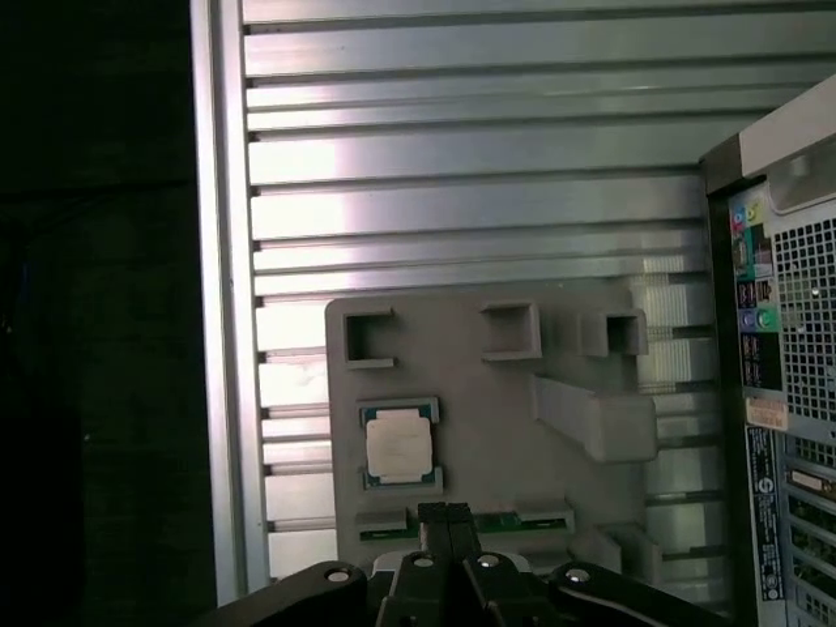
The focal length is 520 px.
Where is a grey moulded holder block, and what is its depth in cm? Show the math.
Location: (614, 425)
Opposite edges: (587, 453), (598, 392)
Span in the image = √((598 − 587)² + (453 − 392)²) = 62 px
Real span ≈ 2.8 cm
Depth = focal length × real span / span in the image = 520 × 2.8 / 62 = 23.5 cm
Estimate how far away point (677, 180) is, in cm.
37.7
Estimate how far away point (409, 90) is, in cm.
37.7
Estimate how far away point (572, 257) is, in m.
0.375
